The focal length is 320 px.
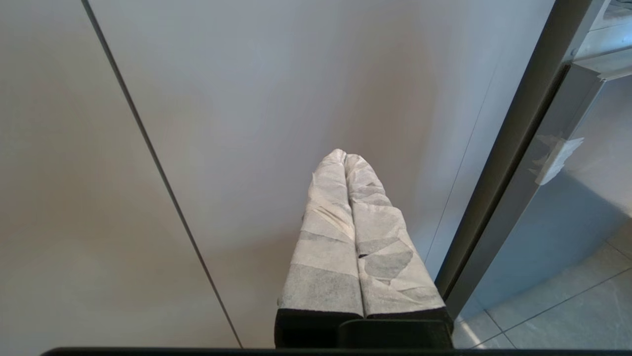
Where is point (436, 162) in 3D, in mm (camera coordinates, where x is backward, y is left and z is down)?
(-525, -203, -28)

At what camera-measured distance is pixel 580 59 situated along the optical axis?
465 millimetres

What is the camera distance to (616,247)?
43.19 inches

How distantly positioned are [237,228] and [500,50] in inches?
16.56

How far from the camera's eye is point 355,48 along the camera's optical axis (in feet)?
1.095

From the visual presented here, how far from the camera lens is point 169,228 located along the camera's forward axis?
1.260 ft

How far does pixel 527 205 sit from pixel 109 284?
2.153 ft

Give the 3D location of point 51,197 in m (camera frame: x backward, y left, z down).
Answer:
(-0.305, 0.244, 0.016)

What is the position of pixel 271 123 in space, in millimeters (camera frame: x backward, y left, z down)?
(-349, 44, -61)

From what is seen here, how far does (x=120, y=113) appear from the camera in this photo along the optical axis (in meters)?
0.282

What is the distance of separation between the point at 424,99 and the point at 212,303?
0.441m

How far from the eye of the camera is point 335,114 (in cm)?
37.7

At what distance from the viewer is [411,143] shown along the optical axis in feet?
1.529

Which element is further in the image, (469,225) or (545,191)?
(469,225)

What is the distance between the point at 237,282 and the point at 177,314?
4.05 inches

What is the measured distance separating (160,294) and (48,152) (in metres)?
0.253

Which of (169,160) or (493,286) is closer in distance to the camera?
(169,160)

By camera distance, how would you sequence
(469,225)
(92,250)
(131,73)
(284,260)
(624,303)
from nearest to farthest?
1. (131,73)
2. (92,250)
3. (284,260)
4. (469,225)
5. (624,303)

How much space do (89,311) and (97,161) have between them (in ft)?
0.791

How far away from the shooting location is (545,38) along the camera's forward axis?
1.511 feet

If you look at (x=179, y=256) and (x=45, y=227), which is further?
(x=179, y=256)

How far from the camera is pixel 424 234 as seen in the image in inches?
26.25

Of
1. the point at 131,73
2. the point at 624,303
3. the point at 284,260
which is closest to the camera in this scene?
the point at 131,73
